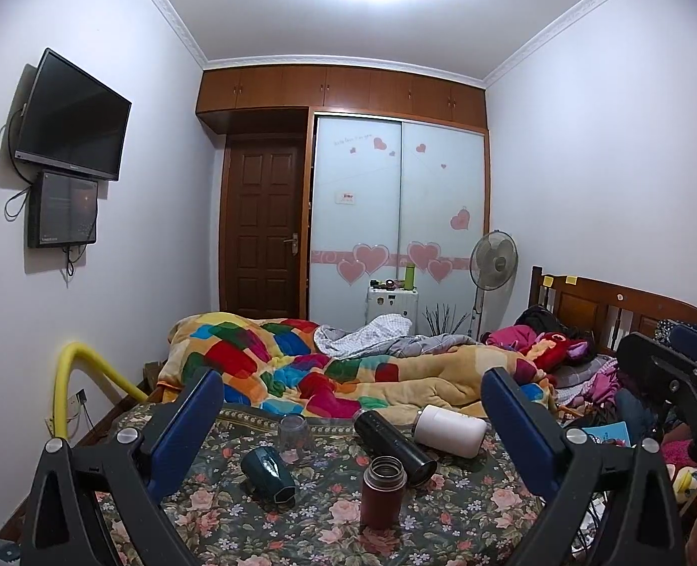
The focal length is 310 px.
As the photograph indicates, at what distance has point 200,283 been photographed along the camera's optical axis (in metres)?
2.68

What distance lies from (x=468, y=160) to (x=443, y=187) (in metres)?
0.36

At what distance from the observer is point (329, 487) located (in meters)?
0.44

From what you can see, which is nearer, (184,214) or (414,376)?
(414,376)

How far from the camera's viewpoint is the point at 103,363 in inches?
43.33

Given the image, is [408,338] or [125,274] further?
[125,274]

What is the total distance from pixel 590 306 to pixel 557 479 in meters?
1.62

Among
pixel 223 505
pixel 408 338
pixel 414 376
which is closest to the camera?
pixel 223 505

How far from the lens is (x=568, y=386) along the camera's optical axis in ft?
3.35

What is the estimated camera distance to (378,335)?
1268 mm

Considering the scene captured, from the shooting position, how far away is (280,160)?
2854mm

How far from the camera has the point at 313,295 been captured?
8.030ft

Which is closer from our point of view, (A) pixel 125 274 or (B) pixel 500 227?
(A) pixel 125 274

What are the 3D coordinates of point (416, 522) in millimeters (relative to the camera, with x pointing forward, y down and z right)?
(360, 367, 102)

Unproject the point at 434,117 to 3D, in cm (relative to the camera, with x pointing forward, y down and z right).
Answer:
(227.4, -140.2, 72.7)

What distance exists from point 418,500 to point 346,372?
0.66 metres

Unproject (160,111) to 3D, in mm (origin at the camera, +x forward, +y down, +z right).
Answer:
(1559, -1159, -1275)

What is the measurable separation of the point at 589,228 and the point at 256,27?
8.332 ft

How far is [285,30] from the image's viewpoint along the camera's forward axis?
1.68 m

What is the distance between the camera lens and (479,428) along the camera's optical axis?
487 millimetres

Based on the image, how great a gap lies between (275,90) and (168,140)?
96.2 centimetres

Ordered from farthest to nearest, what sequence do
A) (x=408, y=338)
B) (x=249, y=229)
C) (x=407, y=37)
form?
(x=249, y=229) → (x=407, y=37) → (x=408, y=338)

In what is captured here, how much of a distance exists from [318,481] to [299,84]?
8.662 feet
